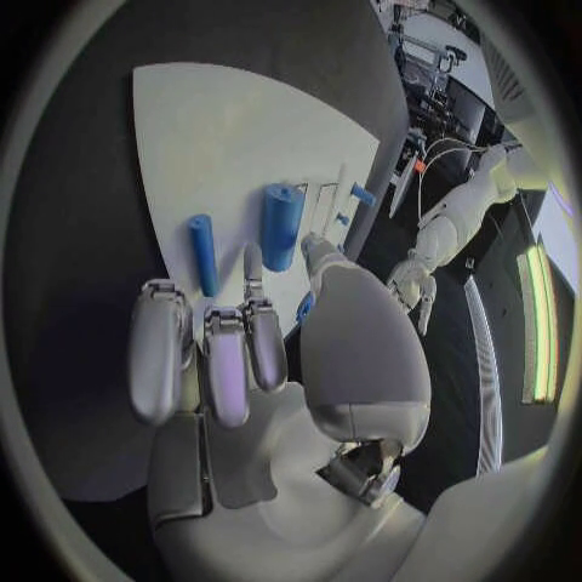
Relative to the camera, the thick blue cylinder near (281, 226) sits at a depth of 124 mm.
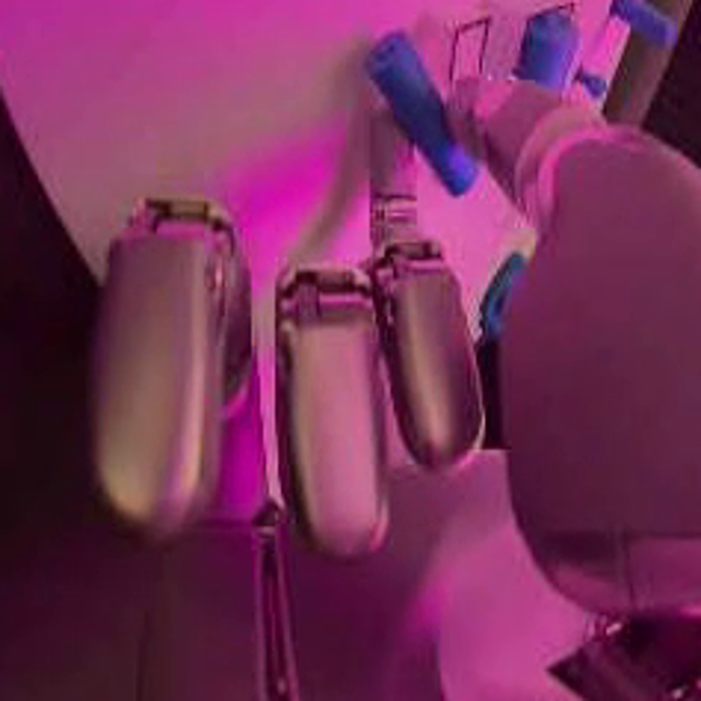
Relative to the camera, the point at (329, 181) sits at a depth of 128 mm.
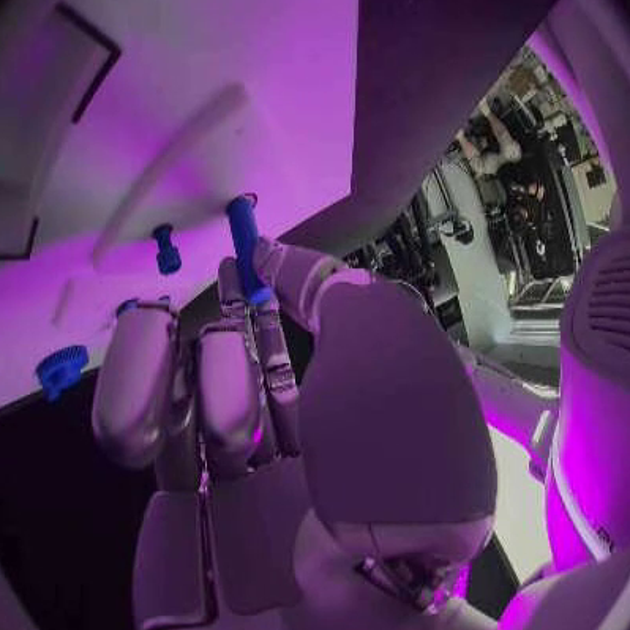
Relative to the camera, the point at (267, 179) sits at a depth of 124 mm.
